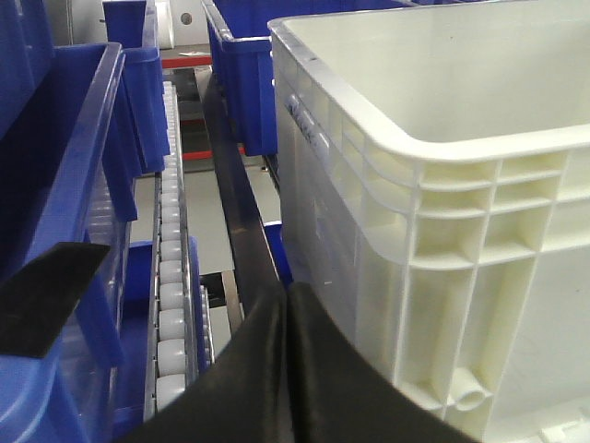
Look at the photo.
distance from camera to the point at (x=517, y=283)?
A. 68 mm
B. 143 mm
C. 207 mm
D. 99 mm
C
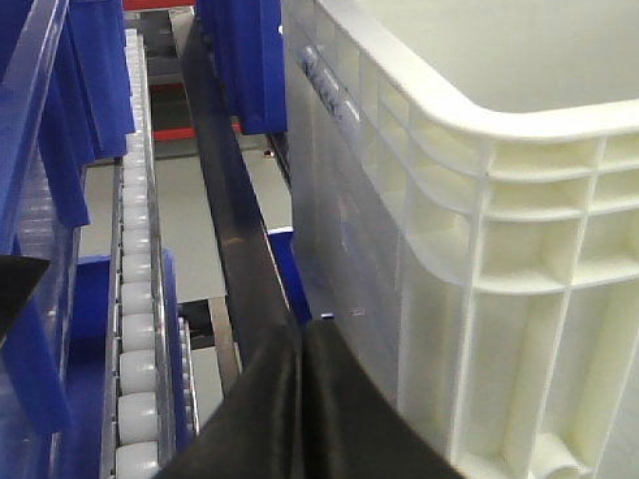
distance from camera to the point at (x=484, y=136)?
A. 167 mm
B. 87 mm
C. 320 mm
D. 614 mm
A
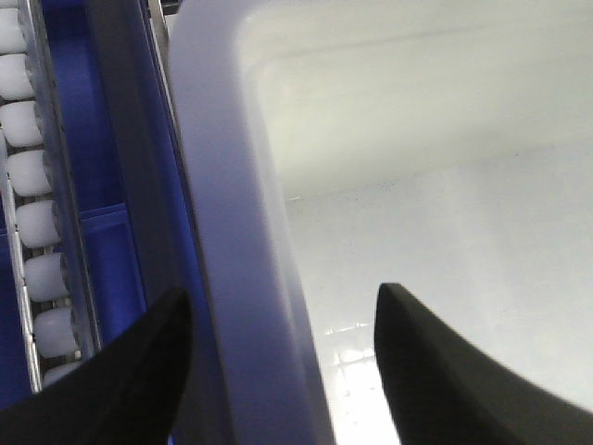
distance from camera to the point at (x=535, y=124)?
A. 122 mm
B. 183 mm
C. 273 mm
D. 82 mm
C
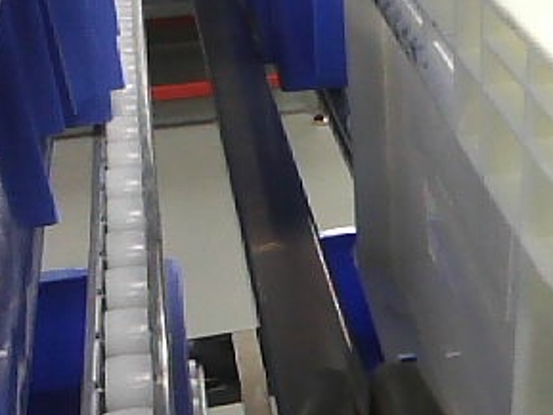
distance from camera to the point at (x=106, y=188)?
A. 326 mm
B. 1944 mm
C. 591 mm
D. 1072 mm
C
